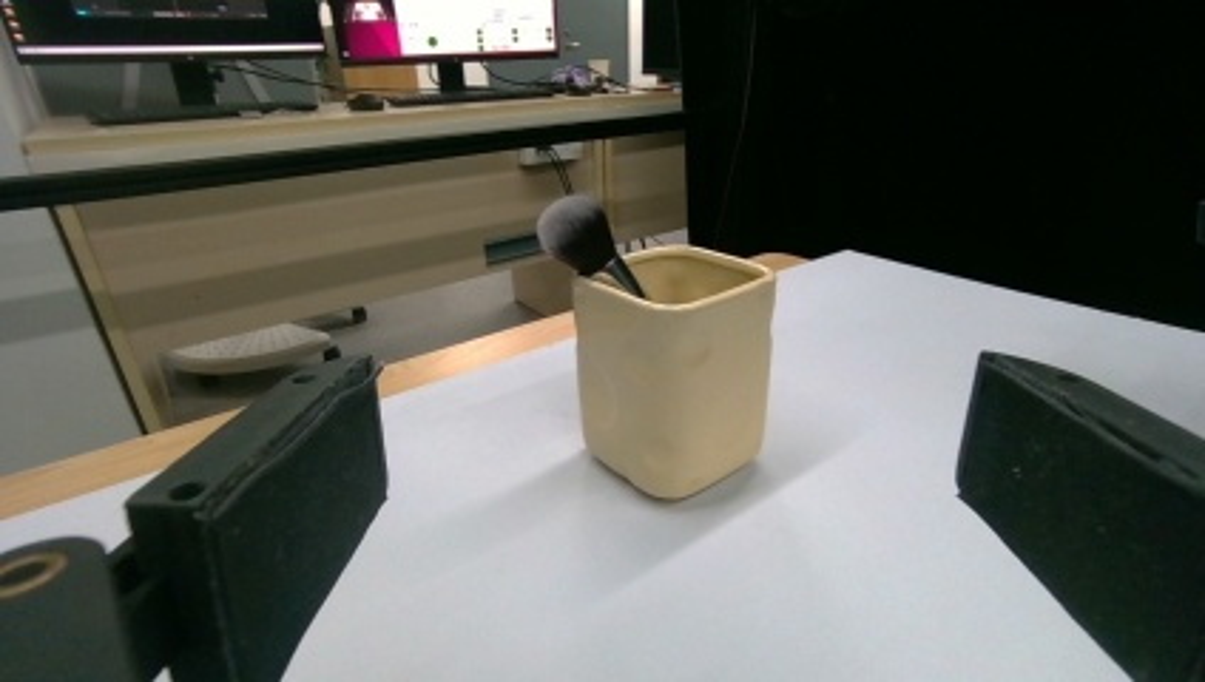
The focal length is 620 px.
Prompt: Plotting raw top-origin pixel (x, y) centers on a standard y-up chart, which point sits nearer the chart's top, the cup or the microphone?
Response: The cup

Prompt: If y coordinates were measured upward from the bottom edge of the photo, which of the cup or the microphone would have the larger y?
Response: The microphone

